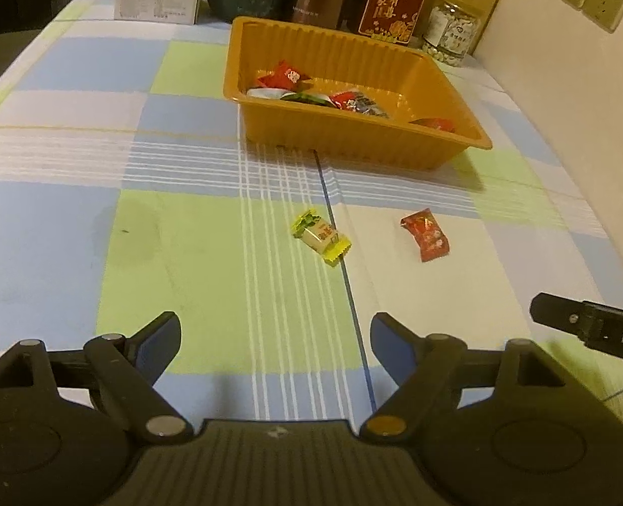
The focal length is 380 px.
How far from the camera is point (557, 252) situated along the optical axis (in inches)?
15.21

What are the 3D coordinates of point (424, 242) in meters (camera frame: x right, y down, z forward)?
(0.098, -0.008, 0.315)

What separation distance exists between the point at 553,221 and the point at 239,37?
0.448 meters

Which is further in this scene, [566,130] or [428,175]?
[566,130]

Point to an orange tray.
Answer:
(265, 129)

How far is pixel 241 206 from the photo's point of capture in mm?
299

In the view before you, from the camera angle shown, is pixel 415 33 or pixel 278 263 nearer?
pixel 278 263

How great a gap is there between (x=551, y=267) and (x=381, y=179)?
8.80 inches

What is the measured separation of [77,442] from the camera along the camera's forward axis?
4.9 cm

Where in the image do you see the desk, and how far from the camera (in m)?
(34,230), 0.225 m

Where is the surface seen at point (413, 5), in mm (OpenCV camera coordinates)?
(190, -427, 539)

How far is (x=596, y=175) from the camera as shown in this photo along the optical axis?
474mm

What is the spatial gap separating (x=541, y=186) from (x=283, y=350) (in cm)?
44.4

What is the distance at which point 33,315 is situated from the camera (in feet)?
0.634

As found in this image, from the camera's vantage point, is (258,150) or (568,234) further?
(568,234)

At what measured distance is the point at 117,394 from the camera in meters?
0.067

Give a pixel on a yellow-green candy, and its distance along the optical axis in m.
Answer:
(320,236), 0.290 m

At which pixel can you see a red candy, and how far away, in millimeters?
[426,234], 316 millimeters

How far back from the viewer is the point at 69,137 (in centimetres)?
28.6

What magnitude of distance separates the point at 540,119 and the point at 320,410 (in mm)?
657

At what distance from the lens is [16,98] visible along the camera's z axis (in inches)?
11.61
